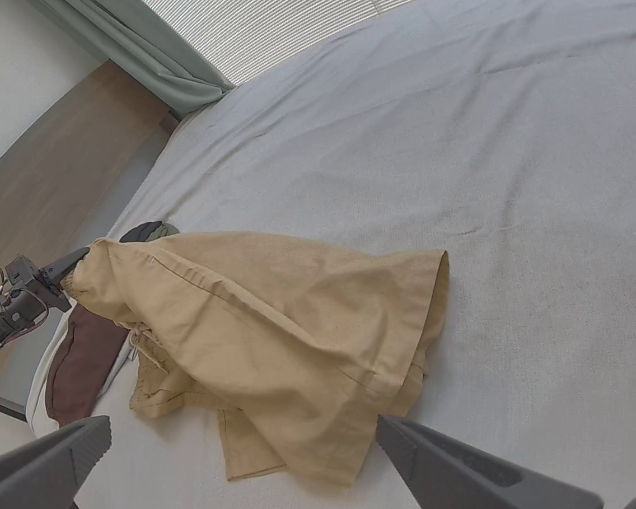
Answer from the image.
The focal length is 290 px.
(1) Please report the distance between the lens and pixel <57, 148>. Use cm. Round it. Digits only.
Solution: 76
(2) Answer this for the image: pixel <291, 142> closer to the camera than pixel <221, 269>?
Solution: no
(3) How far off is pixel <291, 142> from pixel <57, 148>? Use cm. Round it. Digits only.
Solution: 92
(4) Pixel <415, 104> — depth? Use cm. Round it. Digits only.
Solution: 44
(5) What depth would a depth sensor at the camera report for pixel <204, 258>? Use cm. Round it. Digits only.
Solution: 34
(6) Range to pixel <144, 479>? Use cm. Round it. Digits only.
Solution: 26
